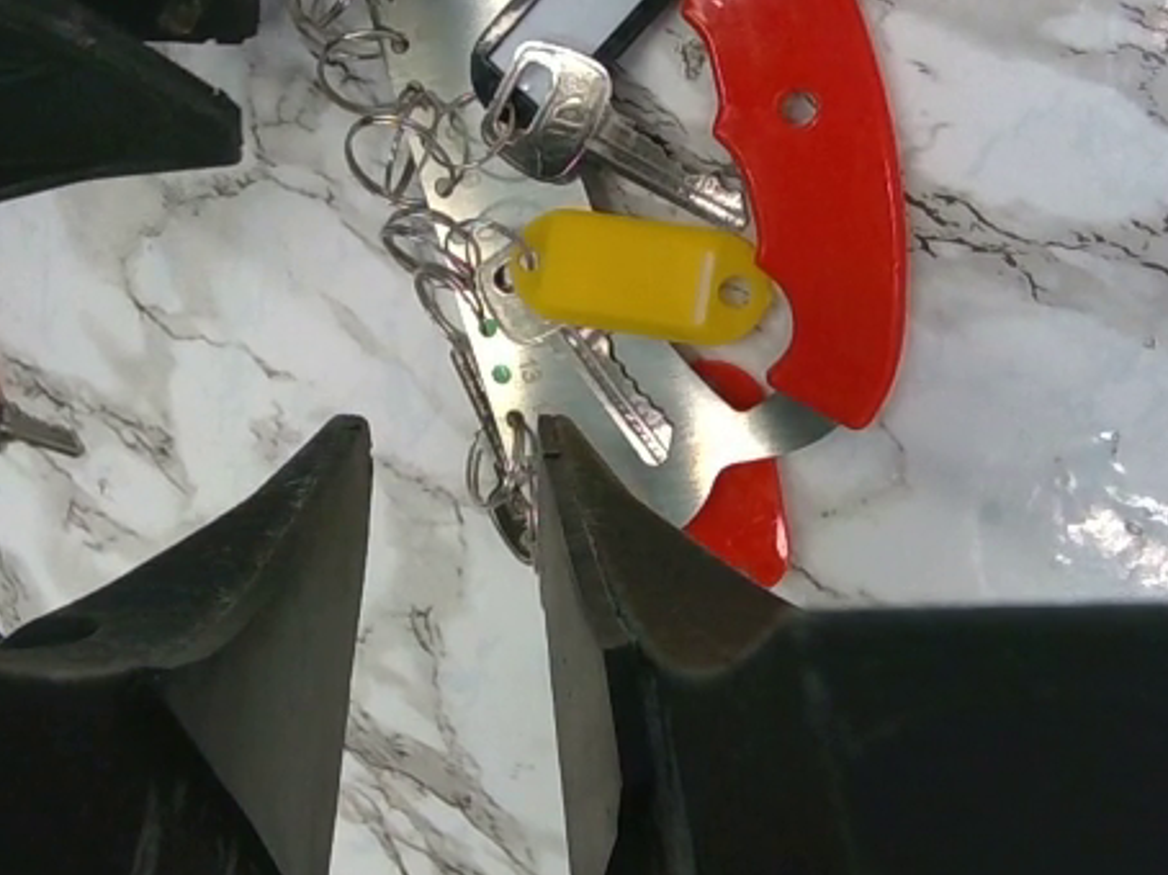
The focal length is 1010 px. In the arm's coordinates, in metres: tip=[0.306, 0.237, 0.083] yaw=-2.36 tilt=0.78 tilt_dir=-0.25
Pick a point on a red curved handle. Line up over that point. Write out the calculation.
Red curved handle: at (773, 9)
Spot straight below the gripper: (602, 338)
Gap right in the image ≈ 0.032 m
Gap up in the image ≈ 0.063 m
Image right, in the arm's axes = (cos(yaw), sin(yaw)) = (cos(-2.36), sin(-2.36)) = (-0.710, -0.704)
Image up, in the arm's axes = (-sin(yaw), cos(yaw)) = (0.704, -0.710)
Move = gap right * image right + gap up * image up = 0.032 * (-0.710, -0.704) + 0.063 * (0.704, -0.710) = (0.022, -0.067) m
Goal = tip + move = (0.306, 0.237) + (0.022, -0.067) = (0.328, 0.170) m
Length of the move = sqrt(0.022^2 + (-0.067)^2) = 0.071 m
Lined up before moving (within 0.02 m)? 0.071 >= 0.02, so no
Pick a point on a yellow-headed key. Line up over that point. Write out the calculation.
Yellow-headed key: at (600, 271)
Spot straight below the gripper: (602, 338)
Gap right in the image ≈ 0.003 m
Gap up in the image ≈ 0.016 m
Image right, in the arm's axes = (cos(yaw), sin(yaw)) = (cos(-2.36), sin(-2.36)) = (-0.710, -0.704)
Image up, in the arm's axes = (-sin(yaw), cos(yaw)) = (0.704, -0.710)
Move = gap right * image right + gap up * image up = 0.003 * (-0.710, -0.704) + 0.016 * (0.704, -0.710) = (0.009, -0.013) m
Goal = tip + move = (0.306, 0.237) + (0.009, -0.013) = (0.315, 0.224) m
Length of the move = sqrt(0.009^2 + (-0.013)^2) = 0.016 m
Lined up before moving (within 0.02 m)? 0.016 < 0.02, so yes
